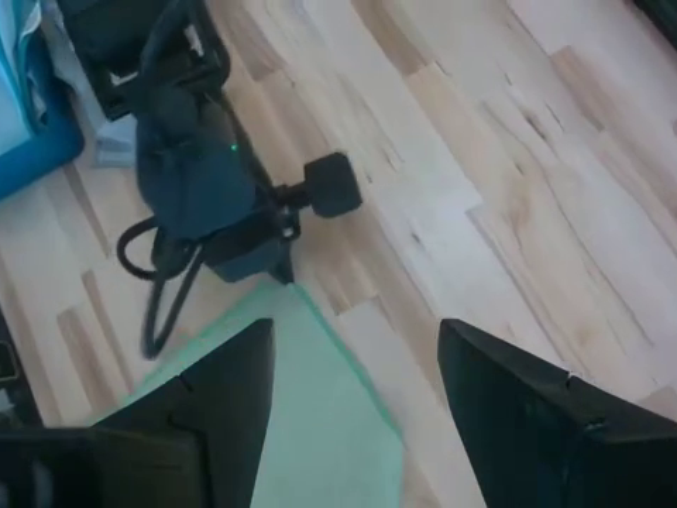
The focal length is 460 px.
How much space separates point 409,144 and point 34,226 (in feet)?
1.366

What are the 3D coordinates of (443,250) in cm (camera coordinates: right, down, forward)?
(9.8, -0.3, 43.7)

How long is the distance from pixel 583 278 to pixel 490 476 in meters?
0.387

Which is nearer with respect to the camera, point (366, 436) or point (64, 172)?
point (366, 436)

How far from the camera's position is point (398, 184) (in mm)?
453

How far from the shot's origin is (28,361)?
46.0cm

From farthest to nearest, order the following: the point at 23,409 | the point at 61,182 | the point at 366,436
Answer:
the point at 61,182 > the point at 23,409 > the point at 366,436

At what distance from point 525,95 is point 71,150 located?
18.70 inches

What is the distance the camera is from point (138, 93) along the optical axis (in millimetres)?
272

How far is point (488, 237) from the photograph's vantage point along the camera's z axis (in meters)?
0.435

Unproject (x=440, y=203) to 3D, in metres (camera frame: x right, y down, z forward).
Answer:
(0.097, -0.048, 0.446)

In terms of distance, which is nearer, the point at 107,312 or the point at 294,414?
the point at 294,414

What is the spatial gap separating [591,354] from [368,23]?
1.280 feet

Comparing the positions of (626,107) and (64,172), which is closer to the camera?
(626,107)

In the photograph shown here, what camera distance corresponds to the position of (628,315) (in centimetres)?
41.0

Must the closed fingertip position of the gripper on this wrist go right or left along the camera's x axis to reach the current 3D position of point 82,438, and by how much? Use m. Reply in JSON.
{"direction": "left", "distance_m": 0.024}

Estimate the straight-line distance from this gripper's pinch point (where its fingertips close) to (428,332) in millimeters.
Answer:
330

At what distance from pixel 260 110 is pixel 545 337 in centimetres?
35.6

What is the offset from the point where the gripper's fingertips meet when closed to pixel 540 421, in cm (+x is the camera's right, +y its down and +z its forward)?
(2.5, 0.5, -4.2)

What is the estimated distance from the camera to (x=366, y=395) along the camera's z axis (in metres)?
0.422

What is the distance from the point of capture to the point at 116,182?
1.594 feet

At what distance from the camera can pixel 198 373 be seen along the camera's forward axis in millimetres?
74

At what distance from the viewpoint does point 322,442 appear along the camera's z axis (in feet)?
1.367

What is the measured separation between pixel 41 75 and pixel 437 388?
0.507 meters

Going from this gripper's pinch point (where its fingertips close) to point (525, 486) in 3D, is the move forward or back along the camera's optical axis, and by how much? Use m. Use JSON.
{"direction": "back", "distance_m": 0.037}

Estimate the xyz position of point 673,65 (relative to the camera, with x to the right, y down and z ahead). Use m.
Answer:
(0.314, -0.177, 0.446)

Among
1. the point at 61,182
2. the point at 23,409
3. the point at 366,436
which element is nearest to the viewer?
the point at 366,436
